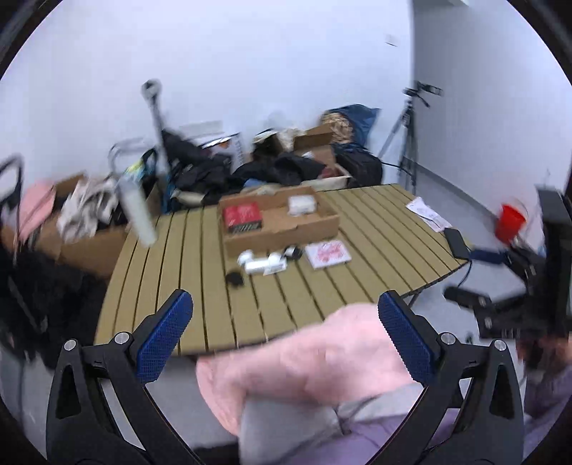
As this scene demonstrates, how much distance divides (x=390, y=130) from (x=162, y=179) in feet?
5.062

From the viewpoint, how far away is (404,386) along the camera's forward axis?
0.238 m

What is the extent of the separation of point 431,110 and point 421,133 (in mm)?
355

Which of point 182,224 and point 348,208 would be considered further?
point 348,208

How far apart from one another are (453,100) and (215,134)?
8.199ft

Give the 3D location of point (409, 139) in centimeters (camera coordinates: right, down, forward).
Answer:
(82.8, -58.1, 119.7)

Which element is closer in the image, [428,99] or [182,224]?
[182,224]

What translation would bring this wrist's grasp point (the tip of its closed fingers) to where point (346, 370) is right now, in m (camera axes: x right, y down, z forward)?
(0.089, 0.169, 0.126)

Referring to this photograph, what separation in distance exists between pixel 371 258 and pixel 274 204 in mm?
364

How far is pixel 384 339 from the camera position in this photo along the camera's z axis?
0.276 m

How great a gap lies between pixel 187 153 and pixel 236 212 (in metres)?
0.504

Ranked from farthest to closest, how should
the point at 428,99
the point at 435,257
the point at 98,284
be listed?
the point at 428,99 → the point at 98,284 → the point at 435,257

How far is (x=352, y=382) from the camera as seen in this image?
25.1 centimetres

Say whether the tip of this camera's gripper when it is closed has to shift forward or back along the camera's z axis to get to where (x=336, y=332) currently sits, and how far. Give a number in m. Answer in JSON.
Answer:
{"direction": "forward", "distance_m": 0.162}

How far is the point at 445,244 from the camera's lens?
583 mm

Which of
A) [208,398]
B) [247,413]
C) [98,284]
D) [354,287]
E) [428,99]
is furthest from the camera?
[428,99]

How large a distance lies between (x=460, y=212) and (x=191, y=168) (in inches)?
92.40

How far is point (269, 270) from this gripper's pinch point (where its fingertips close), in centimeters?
38.5

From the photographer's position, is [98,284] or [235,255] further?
[98,284]

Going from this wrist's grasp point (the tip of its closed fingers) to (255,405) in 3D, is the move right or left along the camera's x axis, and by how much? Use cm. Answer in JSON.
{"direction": "left", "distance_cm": 4.8}

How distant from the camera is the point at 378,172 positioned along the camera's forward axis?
3.650 ft

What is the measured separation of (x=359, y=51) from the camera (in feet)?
3.288

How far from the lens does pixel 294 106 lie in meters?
1.135

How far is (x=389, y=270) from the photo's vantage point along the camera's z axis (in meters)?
0.512

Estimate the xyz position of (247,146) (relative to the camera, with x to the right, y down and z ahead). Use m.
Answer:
(-0.214, -0.470, 1.197)

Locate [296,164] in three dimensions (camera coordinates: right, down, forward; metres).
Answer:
(0.045, -0.242, 0.811)

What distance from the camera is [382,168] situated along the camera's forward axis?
1120mm
